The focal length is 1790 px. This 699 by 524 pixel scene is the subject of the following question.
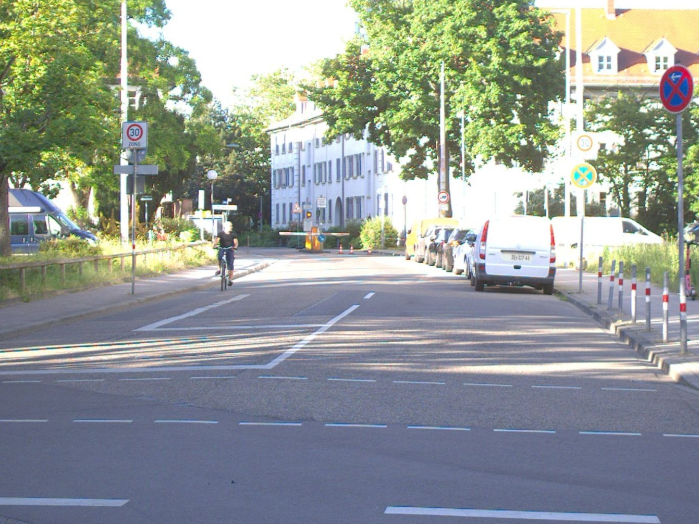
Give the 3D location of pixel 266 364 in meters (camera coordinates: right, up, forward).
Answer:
(-0.94, -1.16, 20.21)

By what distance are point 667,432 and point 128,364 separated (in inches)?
325

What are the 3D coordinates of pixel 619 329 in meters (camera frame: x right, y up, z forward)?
(4.27, -1.07, 28.26)

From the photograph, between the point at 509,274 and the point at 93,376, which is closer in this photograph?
the point at 93,376

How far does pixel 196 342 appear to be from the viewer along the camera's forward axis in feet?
80.5

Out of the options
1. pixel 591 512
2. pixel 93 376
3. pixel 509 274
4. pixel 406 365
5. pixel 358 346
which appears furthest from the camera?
pixel 509 274

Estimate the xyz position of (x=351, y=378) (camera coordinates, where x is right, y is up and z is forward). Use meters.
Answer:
(0.01, -1.20, 18.46)

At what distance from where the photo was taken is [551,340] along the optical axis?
25.4 m

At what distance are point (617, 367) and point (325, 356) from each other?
346cm

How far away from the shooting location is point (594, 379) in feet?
63.4

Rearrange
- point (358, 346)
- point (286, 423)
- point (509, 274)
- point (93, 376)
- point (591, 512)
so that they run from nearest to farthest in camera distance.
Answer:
point (591, 512) < point (286, 423) < point (93, 376) < point (358, 346) < point (509, 274)

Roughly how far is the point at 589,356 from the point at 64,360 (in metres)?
6.57

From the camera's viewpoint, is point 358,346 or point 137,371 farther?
point 358,346

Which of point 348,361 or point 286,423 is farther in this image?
point 348,361

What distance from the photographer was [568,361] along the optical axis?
850 inches

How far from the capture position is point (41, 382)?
61.3 ft

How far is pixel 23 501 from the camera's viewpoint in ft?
33.6

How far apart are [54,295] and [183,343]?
1311 cm

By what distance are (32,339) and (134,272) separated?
19.3 metres

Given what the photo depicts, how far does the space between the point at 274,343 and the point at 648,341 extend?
5.37 m

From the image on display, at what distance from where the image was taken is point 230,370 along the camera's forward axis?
770 inches

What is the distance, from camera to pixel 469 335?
25997 mm

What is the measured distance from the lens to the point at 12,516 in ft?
31.4
